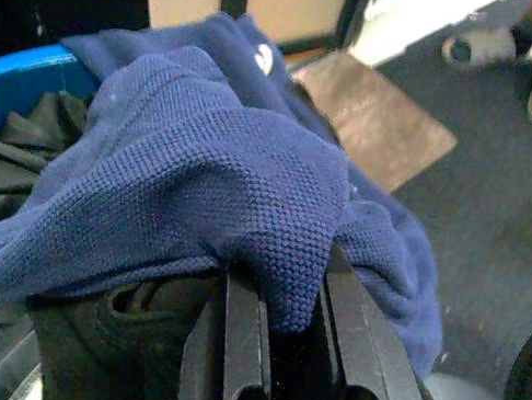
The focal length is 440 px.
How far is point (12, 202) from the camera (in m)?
0.263
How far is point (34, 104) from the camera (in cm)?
29.5
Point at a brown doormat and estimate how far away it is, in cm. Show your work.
Pixel: (393, 140)
Edges: (316, 61), (424, 169)
Size in the image = √((424 − 316)² + (169 − 61)²) = 153 px
Physical size ≈ 34.7 cm
Distance from the camera = focal length × physical size ÷ size in the image = 440 × 34.7 ÷ 153 = 99.8 cm
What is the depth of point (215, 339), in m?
0.070
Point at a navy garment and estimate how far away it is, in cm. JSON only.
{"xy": [184, 179], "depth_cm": 8.9}
